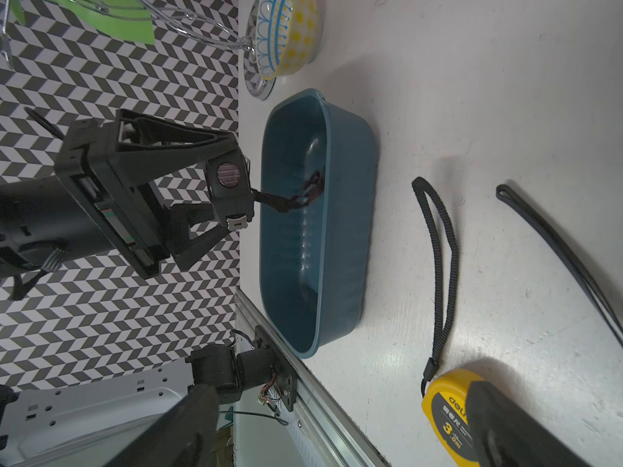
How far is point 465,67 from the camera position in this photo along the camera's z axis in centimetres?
17.7

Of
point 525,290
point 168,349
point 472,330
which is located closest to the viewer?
point 525,290

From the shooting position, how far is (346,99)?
0.28 metres

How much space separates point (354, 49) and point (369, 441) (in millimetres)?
384

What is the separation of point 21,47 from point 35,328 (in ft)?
1.56

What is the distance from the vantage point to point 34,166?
487 mm

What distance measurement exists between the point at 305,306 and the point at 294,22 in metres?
0.30

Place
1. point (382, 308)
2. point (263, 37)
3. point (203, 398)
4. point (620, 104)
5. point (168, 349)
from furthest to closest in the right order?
point (168, 349)
point (263, 37)
point (382, 308)
point (620, 104)
point (203, 398)

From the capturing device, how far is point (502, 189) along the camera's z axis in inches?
6.07

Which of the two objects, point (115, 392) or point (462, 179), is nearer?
point (462, 179)

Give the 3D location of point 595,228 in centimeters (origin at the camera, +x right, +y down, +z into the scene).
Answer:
(14.0, -0.2, 12.4)

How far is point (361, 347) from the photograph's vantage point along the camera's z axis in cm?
27.1

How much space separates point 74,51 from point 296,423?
70.4 centimetres

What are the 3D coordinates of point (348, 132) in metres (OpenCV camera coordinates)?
(0.031, -0.077, 0.216)

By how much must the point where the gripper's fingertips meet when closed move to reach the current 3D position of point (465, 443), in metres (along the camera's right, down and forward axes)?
(0.087, 0.067, 0.061)

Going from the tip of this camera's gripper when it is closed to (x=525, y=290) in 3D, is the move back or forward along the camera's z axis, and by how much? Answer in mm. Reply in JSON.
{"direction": "forward", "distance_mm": 56}

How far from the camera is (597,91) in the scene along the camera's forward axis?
12.4 cm

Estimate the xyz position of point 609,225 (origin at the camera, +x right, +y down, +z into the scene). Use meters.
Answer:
(0.142, -0.004, 0.120)

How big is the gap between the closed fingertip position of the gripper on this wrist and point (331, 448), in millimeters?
311

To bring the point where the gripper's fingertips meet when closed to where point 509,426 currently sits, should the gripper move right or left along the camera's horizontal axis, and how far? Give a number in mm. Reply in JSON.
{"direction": "right", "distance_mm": 41}

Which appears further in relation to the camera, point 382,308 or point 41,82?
point 41,82

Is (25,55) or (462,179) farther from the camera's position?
(25,55)

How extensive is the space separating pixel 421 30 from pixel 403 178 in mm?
105

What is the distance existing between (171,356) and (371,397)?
618mm

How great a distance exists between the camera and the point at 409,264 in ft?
0.72

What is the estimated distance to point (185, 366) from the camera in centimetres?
41.8

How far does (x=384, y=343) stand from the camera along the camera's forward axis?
0.804 feet
